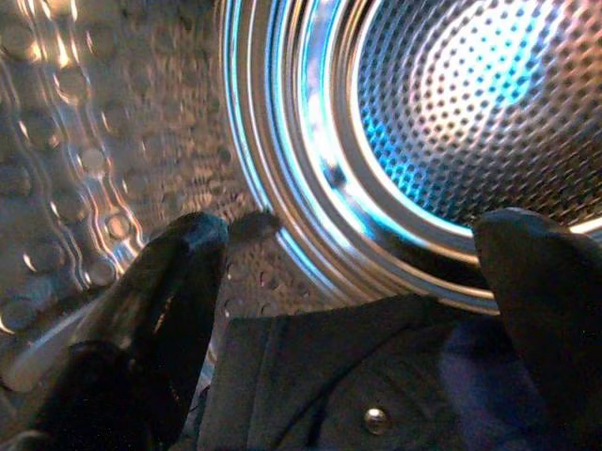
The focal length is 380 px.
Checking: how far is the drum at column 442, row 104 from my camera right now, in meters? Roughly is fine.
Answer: 0.43 m, roughly.
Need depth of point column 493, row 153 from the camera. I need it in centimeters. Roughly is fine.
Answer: Looks like 42 cm.
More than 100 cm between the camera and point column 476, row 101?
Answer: No
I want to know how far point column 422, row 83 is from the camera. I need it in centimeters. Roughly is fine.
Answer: 43 cm or so.
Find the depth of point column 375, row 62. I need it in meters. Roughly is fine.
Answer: Point column 375, row 62 sits about 0.44 m away.
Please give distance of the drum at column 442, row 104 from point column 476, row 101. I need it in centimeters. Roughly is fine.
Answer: Around 4 cm.
